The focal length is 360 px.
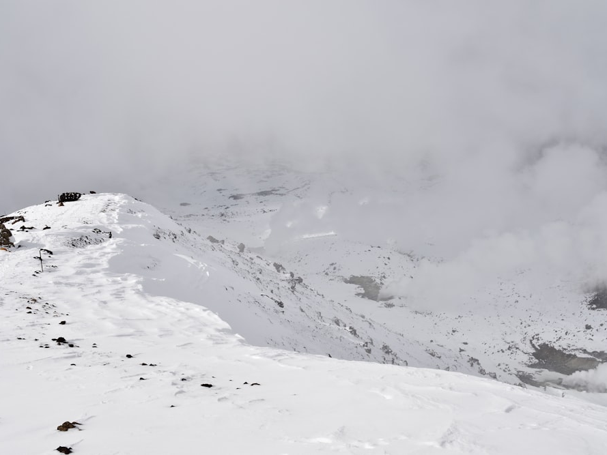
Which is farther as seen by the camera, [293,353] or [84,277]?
[84,277]

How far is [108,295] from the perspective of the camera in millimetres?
14649

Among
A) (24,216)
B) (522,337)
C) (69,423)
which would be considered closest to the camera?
(69,423)

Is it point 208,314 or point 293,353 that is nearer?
point 293,353

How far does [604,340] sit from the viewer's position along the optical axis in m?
53.4

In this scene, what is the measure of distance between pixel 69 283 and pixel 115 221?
11391 mm

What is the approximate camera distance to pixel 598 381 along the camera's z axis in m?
46.2

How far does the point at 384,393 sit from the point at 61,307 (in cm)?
1161

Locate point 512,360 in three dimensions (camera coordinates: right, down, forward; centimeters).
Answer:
(3030, 1932, 5290)

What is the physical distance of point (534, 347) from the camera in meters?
55.4

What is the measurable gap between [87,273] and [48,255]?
124 inches

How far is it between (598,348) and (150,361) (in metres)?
64.5

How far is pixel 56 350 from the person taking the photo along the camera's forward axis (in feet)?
27.7

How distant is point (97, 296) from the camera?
1429cm

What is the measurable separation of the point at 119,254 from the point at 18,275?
472 cm

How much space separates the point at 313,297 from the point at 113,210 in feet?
67.3

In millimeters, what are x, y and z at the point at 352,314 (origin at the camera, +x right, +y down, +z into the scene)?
(5289, 9348, 39214)

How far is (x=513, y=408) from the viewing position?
5582mm

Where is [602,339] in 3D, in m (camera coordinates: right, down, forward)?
(44.18, 16.55, 53.94)

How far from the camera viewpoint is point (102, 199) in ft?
106

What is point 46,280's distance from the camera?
1521 centimetres

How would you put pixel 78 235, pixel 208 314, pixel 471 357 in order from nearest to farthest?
pixel 208 314 → pixel 78 235 → pixel 471 357

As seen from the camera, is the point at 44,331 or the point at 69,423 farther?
the point at 44,331
